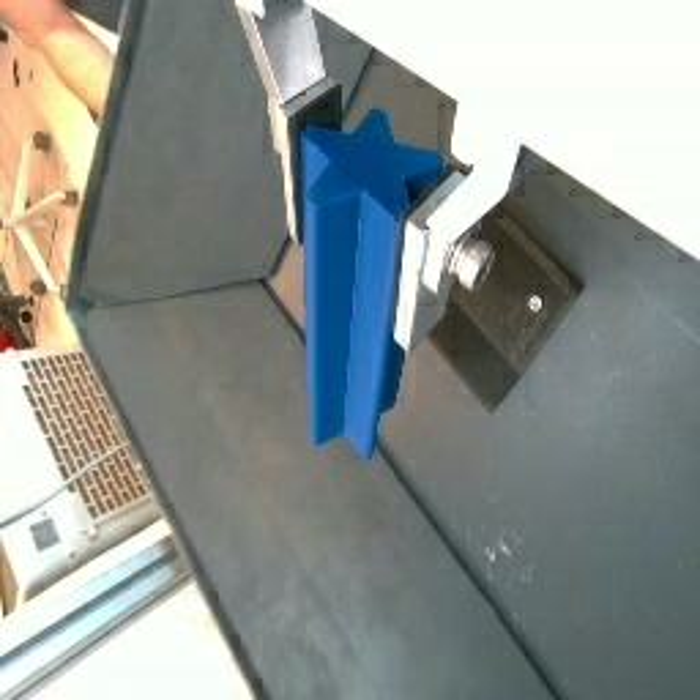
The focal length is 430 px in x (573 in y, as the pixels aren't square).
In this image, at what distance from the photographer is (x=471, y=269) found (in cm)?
10.3

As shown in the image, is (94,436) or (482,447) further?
(94,436)

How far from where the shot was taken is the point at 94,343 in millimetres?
519

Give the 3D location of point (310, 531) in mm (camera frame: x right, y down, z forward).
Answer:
(-33, 141, 439)

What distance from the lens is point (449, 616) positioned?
0.410 meters

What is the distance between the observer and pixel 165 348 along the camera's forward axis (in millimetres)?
514

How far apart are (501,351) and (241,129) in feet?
1.042

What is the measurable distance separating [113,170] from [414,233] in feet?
1.546

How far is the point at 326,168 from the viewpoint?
4.69 inches

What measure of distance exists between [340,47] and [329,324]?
1.189 ft

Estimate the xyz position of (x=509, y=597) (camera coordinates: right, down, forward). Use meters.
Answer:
(0.162, 0.180, 0.411)

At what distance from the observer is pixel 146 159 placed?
18.37 inches

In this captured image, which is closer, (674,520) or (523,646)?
(674,520)

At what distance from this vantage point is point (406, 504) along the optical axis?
446 mm

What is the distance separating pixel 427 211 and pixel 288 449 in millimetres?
385

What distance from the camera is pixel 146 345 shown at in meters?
0.517

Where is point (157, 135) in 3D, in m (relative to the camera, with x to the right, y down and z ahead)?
(-0.199, -0.173, 0.456)

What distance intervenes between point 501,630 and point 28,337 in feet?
10.740

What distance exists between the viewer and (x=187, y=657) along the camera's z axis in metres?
0.466

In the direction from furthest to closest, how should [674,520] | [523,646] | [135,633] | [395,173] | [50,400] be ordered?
1. [50,400]
2. [135,633]
3. [523,646]
4. [674,520]
5. [395,173]

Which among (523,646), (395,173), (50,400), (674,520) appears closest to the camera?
(395,173)

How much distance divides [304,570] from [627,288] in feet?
1.134

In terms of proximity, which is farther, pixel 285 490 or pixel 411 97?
pixel 285 490
